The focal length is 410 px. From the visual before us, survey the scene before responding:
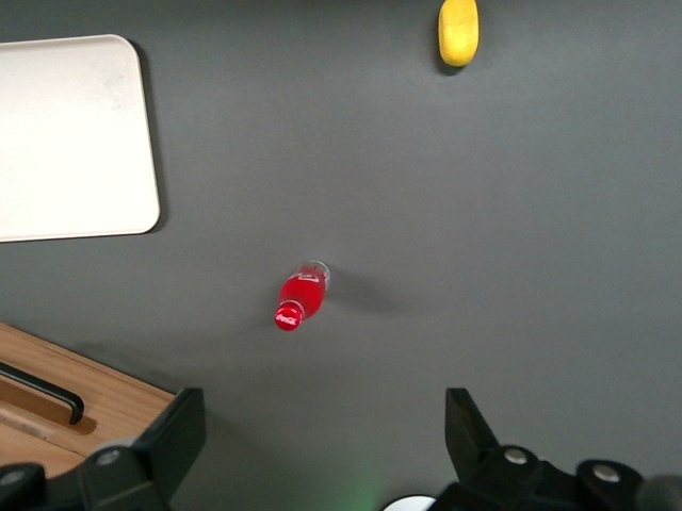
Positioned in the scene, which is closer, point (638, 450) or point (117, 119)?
point (117, 119)

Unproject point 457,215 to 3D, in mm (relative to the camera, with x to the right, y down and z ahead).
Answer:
(158, -58, 581)

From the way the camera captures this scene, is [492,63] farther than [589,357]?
No

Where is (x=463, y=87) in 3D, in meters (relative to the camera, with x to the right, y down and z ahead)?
(0.158, -0.228, 0.551)

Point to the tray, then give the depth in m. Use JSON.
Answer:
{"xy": [69, 139], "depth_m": 0.576}

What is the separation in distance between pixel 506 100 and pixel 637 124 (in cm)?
18.2

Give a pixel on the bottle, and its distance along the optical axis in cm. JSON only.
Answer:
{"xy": [299, 297], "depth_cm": 46.5}

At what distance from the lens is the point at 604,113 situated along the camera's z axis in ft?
1.812

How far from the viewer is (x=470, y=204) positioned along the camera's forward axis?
578mm

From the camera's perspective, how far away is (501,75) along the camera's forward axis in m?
0.547

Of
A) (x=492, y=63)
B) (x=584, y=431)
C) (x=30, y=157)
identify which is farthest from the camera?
(x=584, y=431)

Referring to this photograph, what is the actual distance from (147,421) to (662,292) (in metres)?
0.765

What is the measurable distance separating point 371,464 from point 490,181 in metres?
0.473

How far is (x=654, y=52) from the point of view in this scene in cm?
53.8

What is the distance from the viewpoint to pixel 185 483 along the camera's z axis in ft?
2.189

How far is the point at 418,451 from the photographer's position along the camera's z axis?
64.5 cm

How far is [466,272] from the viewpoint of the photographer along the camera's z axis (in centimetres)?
59.5

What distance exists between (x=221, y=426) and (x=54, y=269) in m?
0.348

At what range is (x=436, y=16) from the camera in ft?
1.761
